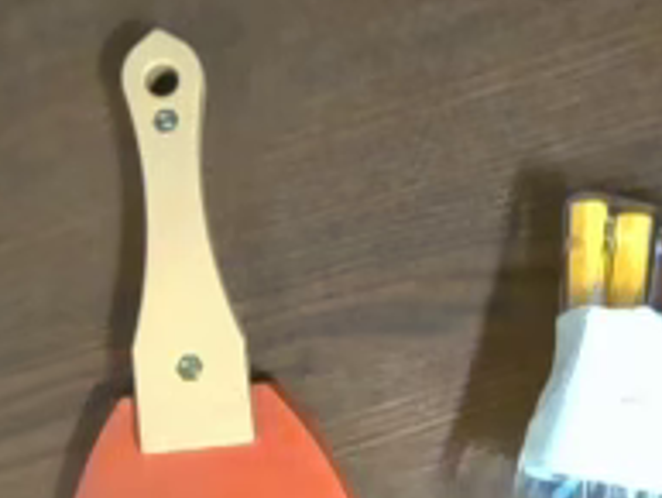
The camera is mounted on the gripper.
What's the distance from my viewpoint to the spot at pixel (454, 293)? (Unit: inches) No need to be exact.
14 inches.
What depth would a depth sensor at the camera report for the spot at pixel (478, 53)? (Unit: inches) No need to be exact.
14 inches.
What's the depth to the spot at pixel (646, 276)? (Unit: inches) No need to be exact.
13 inches.
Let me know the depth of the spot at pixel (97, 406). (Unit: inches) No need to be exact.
14 inches.
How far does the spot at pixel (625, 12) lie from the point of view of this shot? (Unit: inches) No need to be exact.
14 inches.
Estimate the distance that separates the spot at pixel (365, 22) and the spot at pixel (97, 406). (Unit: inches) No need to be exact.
6 inches.
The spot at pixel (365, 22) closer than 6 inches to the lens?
No.
